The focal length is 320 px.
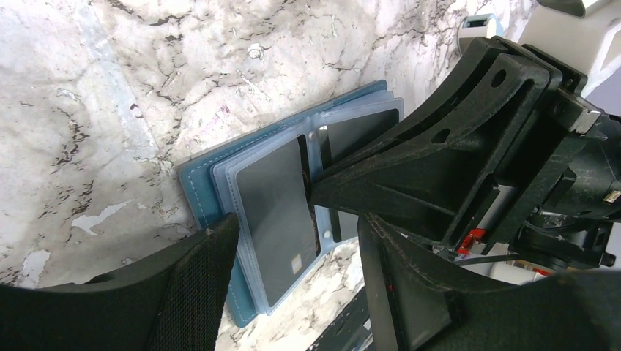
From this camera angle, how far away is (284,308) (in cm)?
21.2

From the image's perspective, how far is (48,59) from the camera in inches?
3.86

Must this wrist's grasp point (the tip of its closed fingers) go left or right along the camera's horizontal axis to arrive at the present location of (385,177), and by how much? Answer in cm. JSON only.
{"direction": "right", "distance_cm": 4.5}

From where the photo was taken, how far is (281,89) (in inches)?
6.56

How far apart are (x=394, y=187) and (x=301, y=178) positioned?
52 millimetres

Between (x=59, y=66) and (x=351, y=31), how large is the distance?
5.96 inches

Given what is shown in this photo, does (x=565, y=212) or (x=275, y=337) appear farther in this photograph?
(x=275, y=337)

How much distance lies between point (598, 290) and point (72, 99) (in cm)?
13.7

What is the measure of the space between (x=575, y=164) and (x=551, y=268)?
0.250m

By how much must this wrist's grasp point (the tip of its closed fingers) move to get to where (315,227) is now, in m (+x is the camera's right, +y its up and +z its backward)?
(0.009, -0.012, -0.051)

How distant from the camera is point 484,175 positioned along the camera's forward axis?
0.486 ft

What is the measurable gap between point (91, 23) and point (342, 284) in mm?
229

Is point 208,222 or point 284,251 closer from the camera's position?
point 208,222

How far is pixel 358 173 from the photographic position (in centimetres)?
17.0

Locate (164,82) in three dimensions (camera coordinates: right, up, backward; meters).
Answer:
(-0.059, 0.038, -0.124)

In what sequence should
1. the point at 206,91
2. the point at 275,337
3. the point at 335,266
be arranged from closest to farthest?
the point at 206,91 → the point at 275,337 → the point at 335,266

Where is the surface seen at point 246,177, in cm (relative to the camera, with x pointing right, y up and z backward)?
(-3.1, 0.1, -14.9)

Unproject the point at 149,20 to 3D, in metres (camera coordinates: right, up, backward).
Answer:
(-0.060, 0.059, -0.115)

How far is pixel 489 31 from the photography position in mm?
293

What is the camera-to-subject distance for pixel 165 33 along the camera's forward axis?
12.0 cm

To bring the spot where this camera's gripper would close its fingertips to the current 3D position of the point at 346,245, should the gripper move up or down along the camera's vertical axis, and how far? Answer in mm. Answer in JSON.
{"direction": "down", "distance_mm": 33}

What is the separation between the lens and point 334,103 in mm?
194

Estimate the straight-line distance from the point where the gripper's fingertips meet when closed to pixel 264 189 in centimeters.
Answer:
2.4

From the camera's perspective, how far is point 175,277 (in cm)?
8.0

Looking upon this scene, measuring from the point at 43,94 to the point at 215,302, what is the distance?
88mm

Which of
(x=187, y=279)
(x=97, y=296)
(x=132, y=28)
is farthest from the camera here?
(x=132, y=28)

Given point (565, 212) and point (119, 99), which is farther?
point (565, 212)
